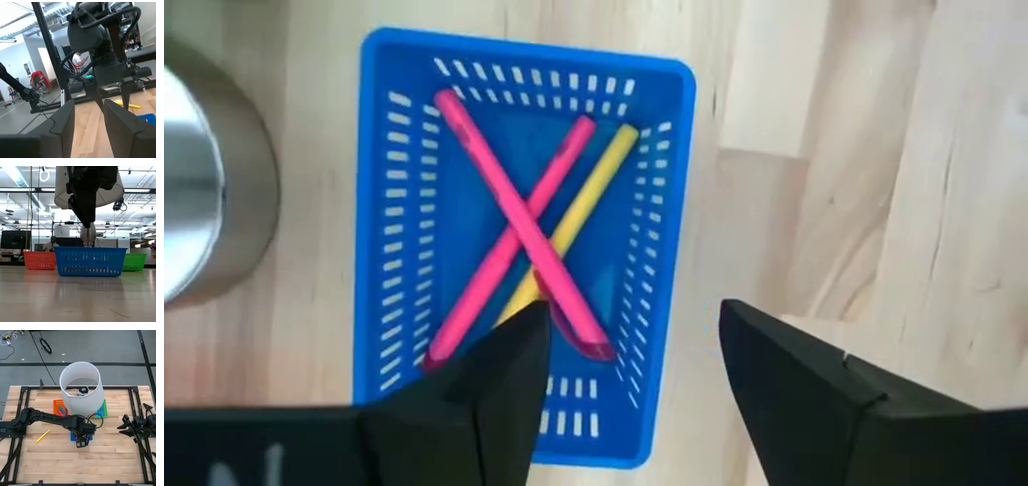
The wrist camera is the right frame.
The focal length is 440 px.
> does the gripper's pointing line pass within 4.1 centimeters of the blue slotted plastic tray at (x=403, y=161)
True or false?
false
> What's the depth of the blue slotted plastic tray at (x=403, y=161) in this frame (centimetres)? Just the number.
16.9
